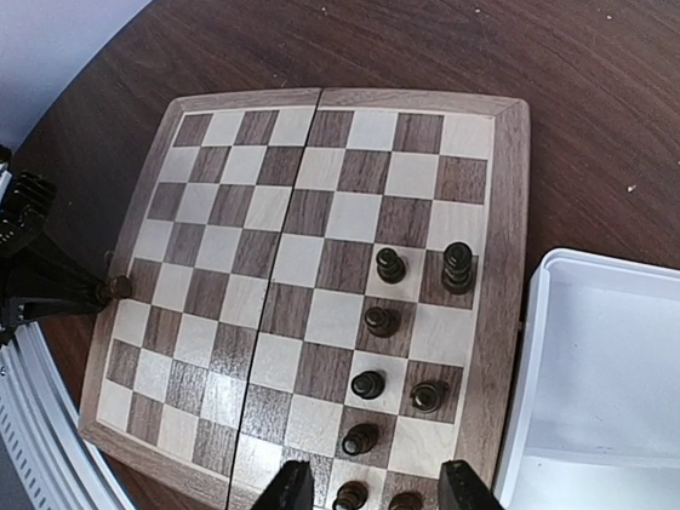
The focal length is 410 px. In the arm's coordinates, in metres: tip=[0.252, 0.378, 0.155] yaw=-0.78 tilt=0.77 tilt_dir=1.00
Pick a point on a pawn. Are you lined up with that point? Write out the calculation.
Pawn: at (390, 268)
Going straight down, the gripper lands at: (423, 436)
Error right in the image ≈ -0.012 m
Error up in the image ≈ 0.086 m
Image right, in the arm's axes = (cos(yaw), sin(yaw)) = (cos(-0.78), sin(-0.78)) = (0.711, -0.703)
Image up, in the arm's axes = (-sin(yaw), cos(yaw)) = (0.703, 0.711)
Move = error right · image right + error up · image up = -0.012 · (0.711, -0.703) + 0.086 · (0.703, 0.711) = (0.052, 0.070) m
New position = tip + move = (0.252, 0.378) + (0.052, 0.070) = (0.304, 0.448) m
Length of the move = √(0.052² + 0.070²) = 0.087 m
Lined up (within 0.02 m)? 0.087 ≥ 0.02, so no
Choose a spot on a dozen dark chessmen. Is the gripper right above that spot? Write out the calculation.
Dozen dark chessmen: at (382, 320)
Going straight down, the gripper lands at: (423, 436)
Error right in the image ≈ -0.016 m
Error up in the image ≈ 0.059 m
Image right, in the arm's axes = (cos(yaw), sin(yaw)) = (cos(-0.78), sin(-0.78)) = (0.711, -0.703)
Image up, in the arm's axes = (-sin(yaw), cos(yaw)) = (0.703, 0.711)
Move = error right · image right + error up · image up = -0.016 · (0.711, -0.703) + 0.059 · (0.703, 0.711) = (0.030, 0.053) m
New position = tip + move = (0.252, 0.378) + (0.030, 0.053) = (0.282, 0.431) m
Length of the move = √(0.030² + 0.053²) = 0.061 m
Lined up (within 0.02 m)? 0.061 ≥ 0.02, so no
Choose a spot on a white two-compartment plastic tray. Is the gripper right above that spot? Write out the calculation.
White two-compartment plastic tray: at (635, 368)
Going straight down, the gripper lands at: (423, 436)
Error right in the image ≈ 0.127 m
Error up in the image ≈ 0.025 m
Image right, in the arm's axes = (cos(yaw), sin(yaw)) = (cos(-0.78), sin(-0.78)) = (0.711, -0.703)
Image up, in the arm's axes = (-sin(yaw), cos(yaw)) = (0.703, 0.711)
Move = error right · image right + error up · image up = 0.127 · (0.711, -0.703) + 0.025 · (0.703, 0.711) = (0.108, -0.072) m
New position = tip + move = (0.252, 0.378) + (0.108, -0.072) = (0.360, 0.306) m
Length of the move = √(0.108² + (-0.072)²) = 0.130 m
Lined up (within 0.02 m)? 0.130 ≥ 0.02, so no
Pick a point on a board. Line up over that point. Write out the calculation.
Board: at (272, 195)
Going straight down, the gripper lands at: (423, 436)
Error right in the image ≈ -0.090 m
Error up in the image ≈ 0.146 m
Image right, in the arm's axes = (cos(yaw), sin(yaw)) = (cos(-0.78), sin(-0.78)) = (0.711, -0.703)
Image up, in the arm's axes = (-sin(yaw), cos(yaw)) = (0.703, 0.711)
Move = error right · image right + error up · image up = -0.090 · (0.711, -0.703) + 0.146 · (0.703, 0.711) = (0.039, 0.167) m
New position = tip + move = (0.252, 0.378) + (0.039, 0.167) = (0.291, 0.545) m
Length of the move = √(0.039² + 0.167²) = 0.171 m
Already lined up (within 0.02 m)? 0.171 ≥ 0.02, so no
